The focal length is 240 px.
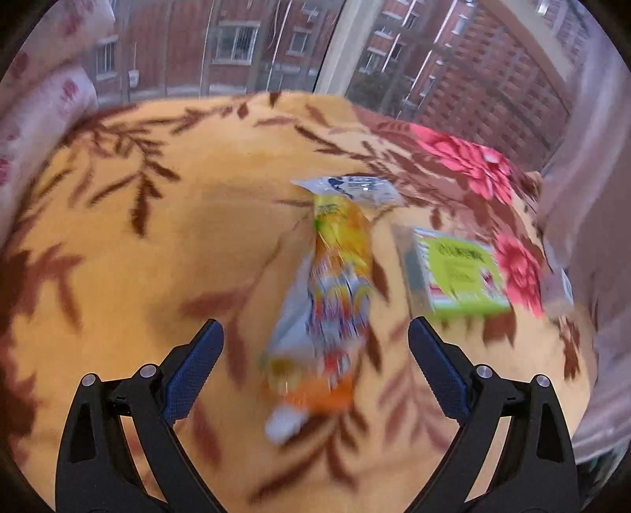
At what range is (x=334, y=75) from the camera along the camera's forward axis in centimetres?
34.8

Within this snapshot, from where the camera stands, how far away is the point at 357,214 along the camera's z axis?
6.97 inches

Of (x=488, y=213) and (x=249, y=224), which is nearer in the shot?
(x=249, y=224)

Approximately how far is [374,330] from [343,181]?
0.155 metres

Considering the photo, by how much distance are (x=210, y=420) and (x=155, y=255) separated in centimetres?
12.4

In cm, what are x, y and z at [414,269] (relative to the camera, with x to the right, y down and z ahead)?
(9.0, 1.2, 21.3)

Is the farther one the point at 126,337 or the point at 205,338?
the point at 126,337

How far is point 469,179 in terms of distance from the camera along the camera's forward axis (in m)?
0.421

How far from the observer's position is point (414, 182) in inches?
13.30

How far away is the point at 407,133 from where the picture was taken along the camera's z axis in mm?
434

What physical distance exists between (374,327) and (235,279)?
11.5 cm

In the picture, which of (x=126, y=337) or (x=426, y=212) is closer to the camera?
(x=126, y=337)

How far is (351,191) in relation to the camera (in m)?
0.249

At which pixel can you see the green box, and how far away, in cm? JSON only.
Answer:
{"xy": [462, 272], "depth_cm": 21.0}

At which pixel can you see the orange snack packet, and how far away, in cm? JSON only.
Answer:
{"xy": [331, 300], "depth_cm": 13.7}

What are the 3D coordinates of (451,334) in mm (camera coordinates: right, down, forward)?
(136, 79, 210)

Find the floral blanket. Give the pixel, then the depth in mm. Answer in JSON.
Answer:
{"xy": [158, 257], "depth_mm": 155}

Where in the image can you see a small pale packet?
[558, 288]

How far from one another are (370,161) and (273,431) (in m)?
0.332

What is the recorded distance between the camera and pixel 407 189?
319 millimetres

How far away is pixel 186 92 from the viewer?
1.282ft
